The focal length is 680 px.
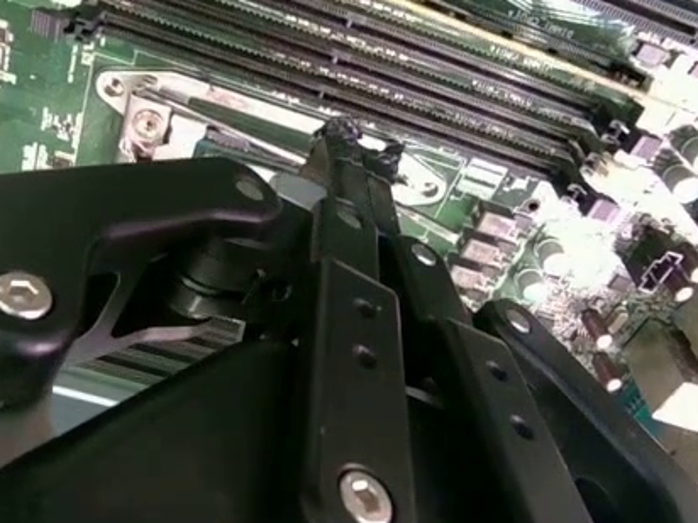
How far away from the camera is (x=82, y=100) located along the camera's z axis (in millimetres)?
178

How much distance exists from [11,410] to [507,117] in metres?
0.147

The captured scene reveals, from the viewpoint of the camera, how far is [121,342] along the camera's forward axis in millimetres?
98

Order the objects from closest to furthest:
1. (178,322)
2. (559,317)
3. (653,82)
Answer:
(178,322) → (653,82) → (559,317)

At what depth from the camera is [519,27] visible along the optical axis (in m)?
0.171

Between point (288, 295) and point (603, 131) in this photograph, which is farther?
point (603, 131)

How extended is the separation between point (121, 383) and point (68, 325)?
0.615 ft

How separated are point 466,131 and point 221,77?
0.068 metres

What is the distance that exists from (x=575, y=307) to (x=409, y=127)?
9.1 cm

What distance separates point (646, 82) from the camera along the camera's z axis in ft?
0.531

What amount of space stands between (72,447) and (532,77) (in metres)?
0.152

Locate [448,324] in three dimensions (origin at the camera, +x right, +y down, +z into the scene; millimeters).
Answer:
(14, 9, 102)

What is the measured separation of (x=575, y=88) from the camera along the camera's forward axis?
179 millimetres

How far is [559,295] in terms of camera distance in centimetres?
22.7

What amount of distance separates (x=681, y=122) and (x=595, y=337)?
0.073 metres

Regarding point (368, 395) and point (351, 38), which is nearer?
point (368, 395)

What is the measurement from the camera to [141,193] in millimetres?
94

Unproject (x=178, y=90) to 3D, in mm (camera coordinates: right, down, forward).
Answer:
(-46, -46, 176)

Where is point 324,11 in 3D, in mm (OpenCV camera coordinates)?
(-6, -62, 162)

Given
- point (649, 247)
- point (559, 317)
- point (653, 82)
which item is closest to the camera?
point (653, 82)

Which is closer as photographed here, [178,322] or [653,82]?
[178,322]

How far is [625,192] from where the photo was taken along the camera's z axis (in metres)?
0.183

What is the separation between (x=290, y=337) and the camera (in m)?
0.093
